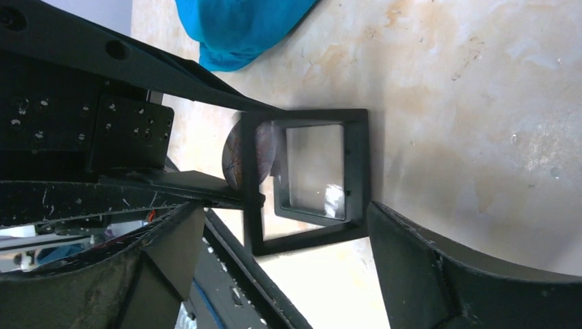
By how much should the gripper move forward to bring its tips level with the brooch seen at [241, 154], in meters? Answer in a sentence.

Ignoring sideways offset, the brooch seen at [241, 154] is ahead of the fingertips along the approach axis by 0.010 meters.

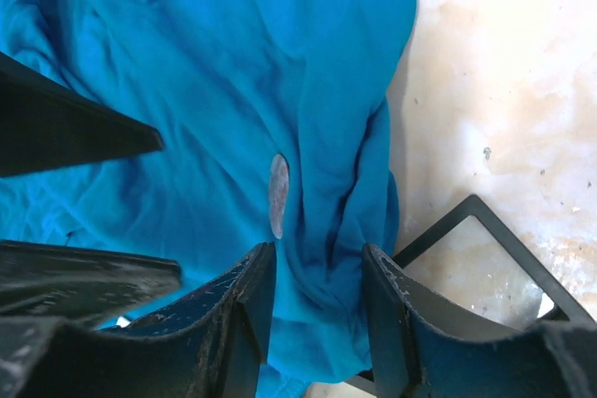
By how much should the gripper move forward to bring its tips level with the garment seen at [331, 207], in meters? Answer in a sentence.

Ignoring sideways offset, the garment seen at [331, 207] is ahead of the fingertips along the approach axis by 0.021 meters.

